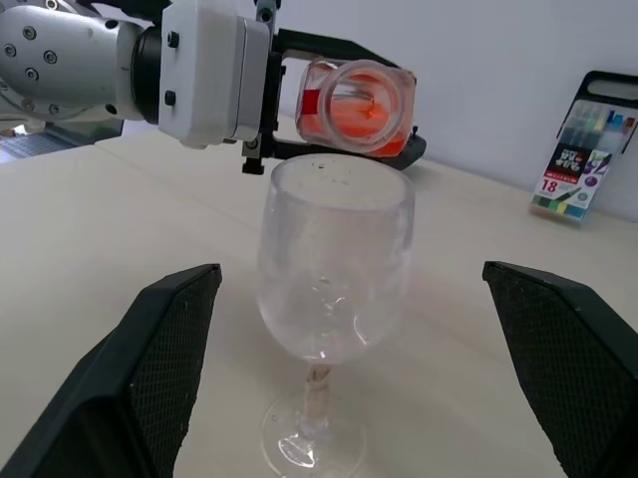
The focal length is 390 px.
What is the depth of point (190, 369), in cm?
7.9
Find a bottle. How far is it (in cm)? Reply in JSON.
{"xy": [364, 102], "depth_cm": 18.1}
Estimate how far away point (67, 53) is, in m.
0.187
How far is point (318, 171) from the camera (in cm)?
17.4
